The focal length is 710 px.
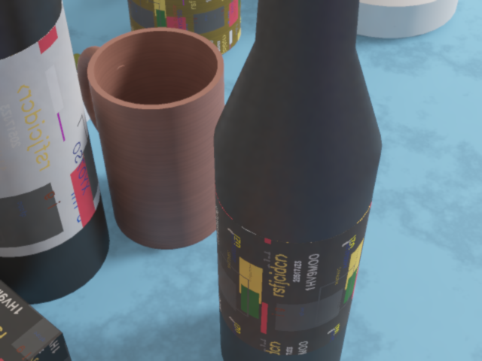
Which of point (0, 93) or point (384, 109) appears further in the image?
point (384, 109)

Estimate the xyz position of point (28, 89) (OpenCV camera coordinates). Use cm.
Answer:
(-8.4, -3.6, 28.0)

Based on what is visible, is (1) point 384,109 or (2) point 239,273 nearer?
(2) point 239,273

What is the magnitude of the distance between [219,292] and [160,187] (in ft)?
0.241

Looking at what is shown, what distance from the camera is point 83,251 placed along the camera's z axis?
1.182 feet

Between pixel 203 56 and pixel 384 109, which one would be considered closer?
pixel 203 56

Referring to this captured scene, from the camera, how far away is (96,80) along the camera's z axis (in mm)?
349

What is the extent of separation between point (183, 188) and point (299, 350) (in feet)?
0.349

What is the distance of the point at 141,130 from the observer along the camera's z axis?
1.082ft

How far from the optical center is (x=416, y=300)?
1.210ft

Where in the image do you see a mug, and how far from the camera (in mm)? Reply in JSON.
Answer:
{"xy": [157, 138], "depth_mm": 333}

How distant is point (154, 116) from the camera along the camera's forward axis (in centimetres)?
32.3

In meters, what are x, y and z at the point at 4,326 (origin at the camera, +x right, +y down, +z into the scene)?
(-0.105, 0.065, 0.313)

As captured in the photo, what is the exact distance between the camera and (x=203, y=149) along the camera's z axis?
1.150ft

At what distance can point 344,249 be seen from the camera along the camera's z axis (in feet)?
0.851

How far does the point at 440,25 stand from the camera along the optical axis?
0.540 m

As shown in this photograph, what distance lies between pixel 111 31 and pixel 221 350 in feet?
0.956

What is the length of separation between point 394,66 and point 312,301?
283mm
